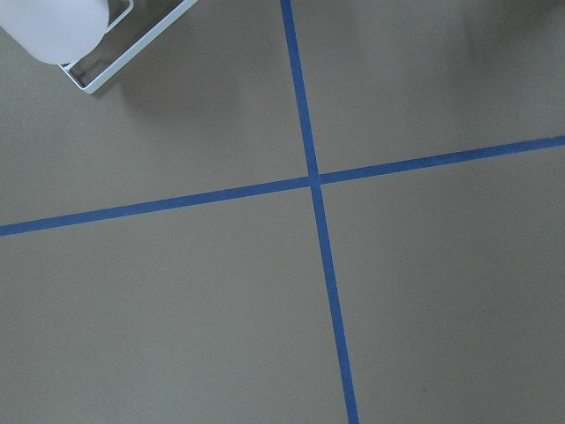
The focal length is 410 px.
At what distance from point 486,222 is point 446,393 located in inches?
6.71

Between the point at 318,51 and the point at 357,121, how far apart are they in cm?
7.8

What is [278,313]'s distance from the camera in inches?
15.75

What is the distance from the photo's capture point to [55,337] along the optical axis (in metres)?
0.403

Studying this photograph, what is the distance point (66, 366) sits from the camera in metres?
0.403

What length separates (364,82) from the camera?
40.0 cm

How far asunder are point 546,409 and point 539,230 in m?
0.174

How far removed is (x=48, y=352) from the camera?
1.323 ft

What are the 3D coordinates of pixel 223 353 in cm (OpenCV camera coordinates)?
(-5.8, 13.6, 40.1)

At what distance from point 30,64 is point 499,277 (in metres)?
0.505

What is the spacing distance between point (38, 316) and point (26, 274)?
4.3cm

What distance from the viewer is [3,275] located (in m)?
0.404

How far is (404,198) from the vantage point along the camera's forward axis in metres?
0.399

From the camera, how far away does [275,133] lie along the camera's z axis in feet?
1.316

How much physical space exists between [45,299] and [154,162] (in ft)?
0.567

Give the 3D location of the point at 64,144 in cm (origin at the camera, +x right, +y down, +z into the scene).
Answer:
(-21.5, -6.9, 40.4)

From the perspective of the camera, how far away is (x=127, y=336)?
0.402m

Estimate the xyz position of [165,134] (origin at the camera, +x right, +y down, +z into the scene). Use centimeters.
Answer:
(-11.5, -7.8, 40.3)
